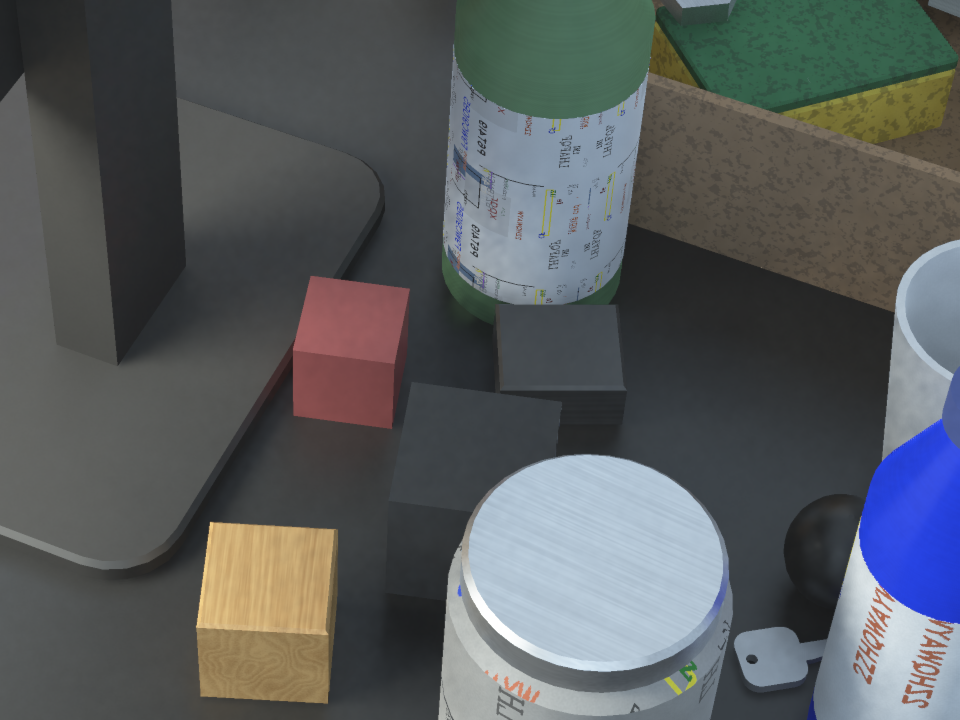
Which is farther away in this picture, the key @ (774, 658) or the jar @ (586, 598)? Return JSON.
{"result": "key"}
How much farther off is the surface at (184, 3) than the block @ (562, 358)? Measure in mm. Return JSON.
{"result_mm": 148}
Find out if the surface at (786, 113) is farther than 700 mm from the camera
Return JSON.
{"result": true}
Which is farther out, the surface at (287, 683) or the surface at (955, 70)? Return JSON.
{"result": "surface at (955, 70)"}
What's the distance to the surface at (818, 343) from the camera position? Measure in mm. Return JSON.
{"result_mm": 946}
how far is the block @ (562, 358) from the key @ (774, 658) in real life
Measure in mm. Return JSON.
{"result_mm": 137}
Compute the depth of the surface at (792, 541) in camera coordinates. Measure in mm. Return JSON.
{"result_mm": 850}
